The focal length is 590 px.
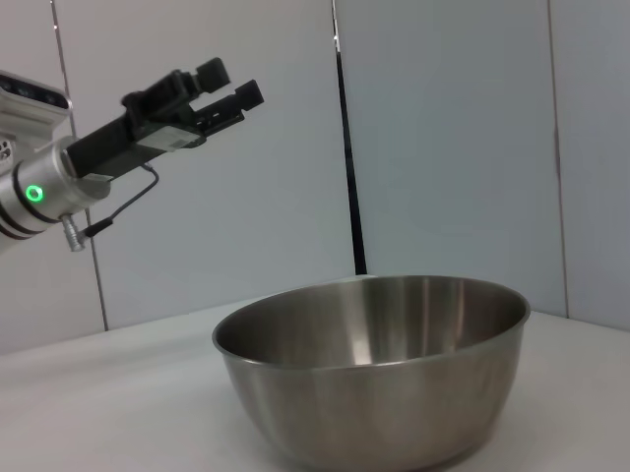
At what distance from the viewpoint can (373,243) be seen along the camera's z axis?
0.97 meters

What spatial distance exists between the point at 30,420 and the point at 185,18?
56.6cm

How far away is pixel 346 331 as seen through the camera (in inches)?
20.29

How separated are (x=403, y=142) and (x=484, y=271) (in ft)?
0.72

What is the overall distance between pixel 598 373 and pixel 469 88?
0.36 metres

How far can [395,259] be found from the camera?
0.92 meters

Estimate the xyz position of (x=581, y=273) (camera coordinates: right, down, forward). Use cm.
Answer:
(27.0, 3.8, 62.4)

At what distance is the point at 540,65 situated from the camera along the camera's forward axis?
2.023ft

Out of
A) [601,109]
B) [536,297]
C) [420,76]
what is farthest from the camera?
[420,76]

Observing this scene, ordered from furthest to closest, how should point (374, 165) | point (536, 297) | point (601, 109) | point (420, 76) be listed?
point (374, 165) > point (420, 76) > point (536, 297) > point (601, 109)

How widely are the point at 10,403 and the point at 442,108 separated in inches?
23.16

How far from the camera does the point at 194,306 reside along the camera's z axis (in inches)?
35.14

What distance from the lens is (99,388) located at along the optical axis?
60.0 centimetres

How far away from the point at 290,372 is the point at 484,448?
0.507 ft

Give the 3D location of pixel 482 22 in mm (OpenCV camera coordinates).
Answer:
(181, -242, 675)

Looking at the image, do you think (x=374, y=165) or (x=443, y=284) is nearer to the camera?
(x=443, y=284)

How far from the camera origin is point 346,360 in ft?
1.67

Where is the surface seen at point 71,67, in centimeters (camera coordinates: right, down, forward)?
(-32.8, -22.3, 78.8)

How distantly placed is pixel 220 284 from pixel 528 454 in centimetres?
59.9

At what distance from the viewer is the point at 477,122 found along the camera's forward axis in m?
0.71

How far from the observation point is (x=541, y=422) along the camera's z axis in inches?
16.74

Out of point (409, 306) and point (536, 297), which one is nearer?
point (409, 306)

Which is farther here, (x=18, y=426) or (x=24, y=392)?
(x=24, y=392)
